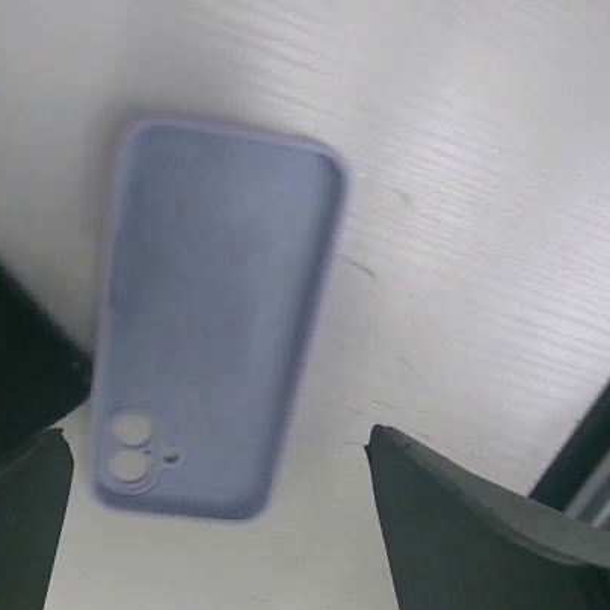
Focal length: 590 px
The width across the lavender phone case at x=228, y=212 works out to 2.9 in.
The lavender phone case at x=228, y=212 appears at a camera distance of 7.7 in.
